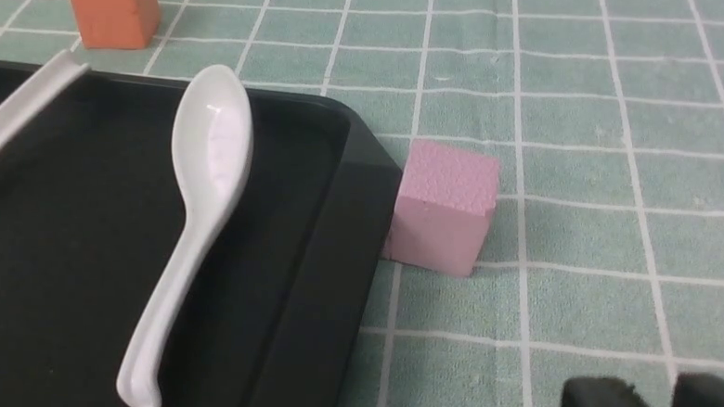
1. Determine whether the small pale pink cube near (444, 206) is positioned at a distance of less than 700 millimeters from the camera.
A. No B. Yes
B
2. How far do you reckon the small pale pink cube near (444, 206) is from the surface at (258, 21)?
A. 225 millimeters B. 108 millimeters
A
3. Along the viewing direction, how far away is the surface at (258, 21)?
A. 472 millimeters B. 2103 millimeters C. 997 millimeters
A
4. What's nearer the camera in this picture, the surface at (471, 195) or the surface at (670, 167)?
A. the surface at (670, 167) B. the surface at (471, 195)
B
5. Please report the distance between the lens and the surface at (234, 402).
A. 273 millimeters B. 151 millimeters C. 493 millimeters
A
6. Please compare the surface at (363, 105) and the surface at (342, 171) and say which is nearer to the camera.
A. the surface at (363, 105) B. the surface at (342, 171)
B
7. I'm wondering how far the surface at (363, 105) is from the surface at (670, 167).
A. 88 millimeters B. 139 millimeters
B
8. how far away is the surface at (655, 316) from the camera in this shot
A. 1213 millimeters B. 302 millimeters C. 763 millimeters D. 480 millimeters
B
